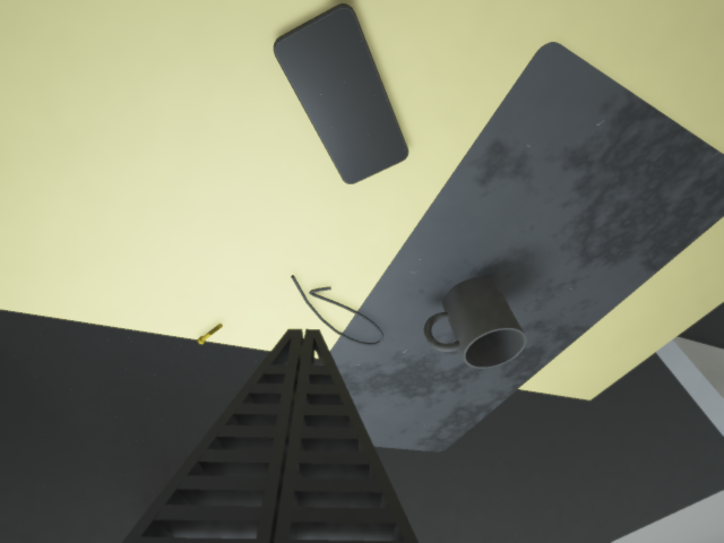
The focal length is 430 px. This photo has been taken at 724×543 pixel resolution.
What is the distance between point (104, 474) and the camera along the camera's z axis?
1942 mm

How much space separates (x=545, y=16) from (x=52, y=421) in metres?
1.978

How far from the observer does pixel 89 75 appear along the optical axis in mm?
328

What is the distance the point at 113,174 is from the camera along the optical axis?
383 mm

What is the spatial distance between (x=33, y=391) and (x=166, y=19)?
1648 millimetres

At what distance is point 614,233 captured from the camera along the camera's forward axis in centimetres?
53.3

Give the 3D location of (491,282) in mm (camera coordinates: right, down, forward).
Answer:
(166, 14, 549)

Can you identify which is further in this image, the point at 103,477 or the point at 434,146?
the point at 103,477

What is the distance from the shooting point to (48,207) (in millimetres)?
395

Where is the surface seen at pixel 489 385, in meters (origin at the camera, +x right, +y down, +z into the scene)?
(0.219, 0.195, 0.737)

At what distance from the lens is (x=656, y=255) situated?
57.3 centimetres

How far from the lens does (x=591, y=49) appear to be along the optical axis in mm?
374

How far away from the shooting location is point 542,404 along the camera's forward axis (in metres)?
2.148

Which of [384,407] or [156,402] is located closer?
[384,407]

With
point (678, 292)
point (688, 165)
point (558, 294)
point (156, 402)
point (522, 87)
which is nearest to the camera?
point (522, 87)

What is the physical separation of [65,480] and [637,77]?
8.083 feet

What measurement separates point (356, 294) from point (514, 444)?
228.4 centimetres

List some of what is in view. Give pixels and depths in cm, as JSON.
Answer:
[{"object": "bolt", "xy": [209, 334], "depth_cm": 53.3}, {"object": "phone", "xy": [342, 93], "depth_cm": 35.8}, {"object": "mug", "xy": [475, 319], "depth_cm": 50.5}]
